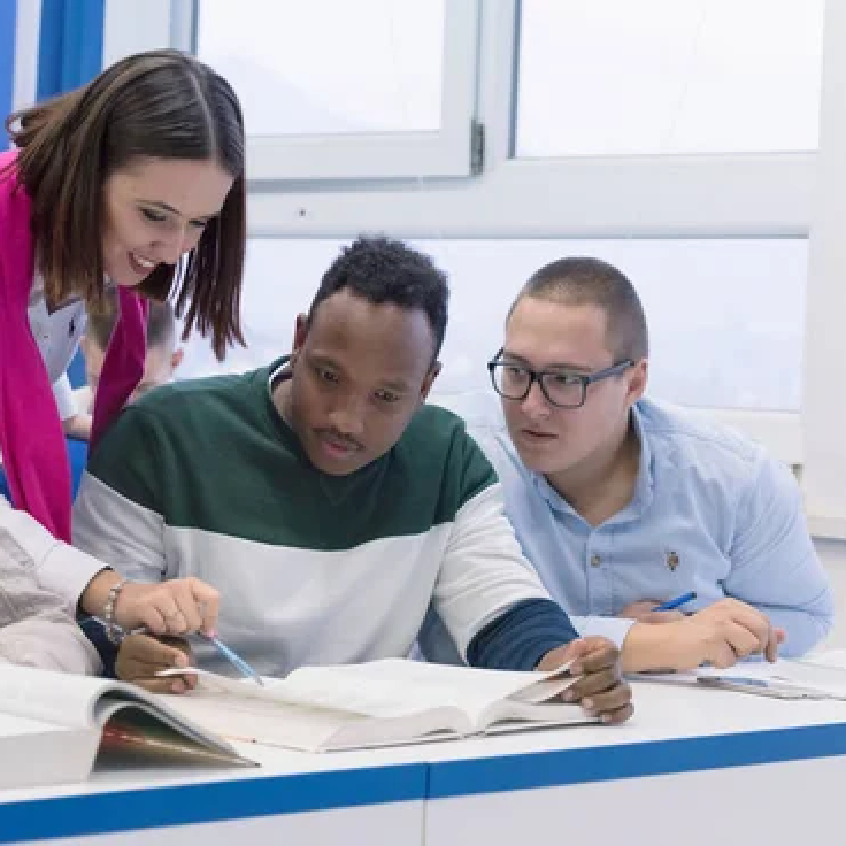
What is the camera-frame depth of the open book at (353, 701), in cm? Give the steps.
Edge pixels: (162, 701), (571, 684)
True size across the view: about 32.9 cm
Apparent size = sqrt((571 - 162)^2 + (701 - 684)^2) = 409 px
Focal length: about 1860 px
Distance from the camera = focal length * true size / apparent size = 1860 * 32.9 / 409 = 149.6 cm
